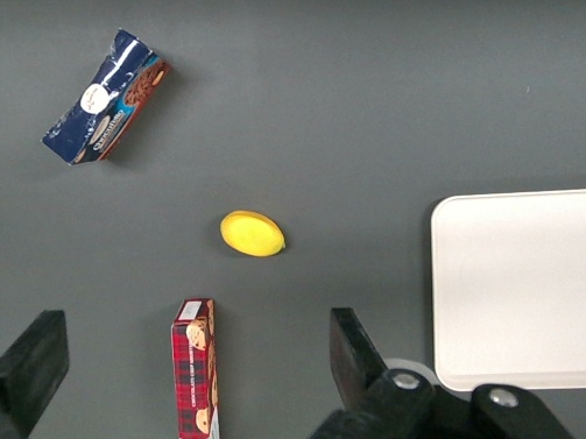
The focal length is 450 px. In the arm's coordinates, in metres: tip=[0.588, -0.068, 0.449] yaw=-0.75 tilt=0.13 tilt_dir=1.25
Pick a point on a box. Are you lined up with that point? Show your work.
Box: at (83, 136)
Spot straight below the gripper: (234, 188)
Offset right in the picture ~ -0.161 m
Offset up in the picture ~ 0.069 m
Picture right, in the arm's axes = (cos(yaw), sin(yaw)) = (cos(-0.75), sin(-0.75)) = (0.732, -0.682)
Picture up, in the arm's axes = (-sin(yaw), cos(yaw)) = (0.682, 0.732)
Move = offset right * picture right + offset up * picture up = -0.161 * (0.732, -0.682) + 0.069 * (0.682, 0.732) = (-0.071, 0.160) m
New position = tip + move = (0.588, -0.068) + (-0.071, 0.160) = (0.517, 0.092) m
Length of the move = sqrt((-0.071)**2 + 0.160**2) = 0.175 m
Lined up (within 0.02 m)? 0.175 >= 0.02, so no
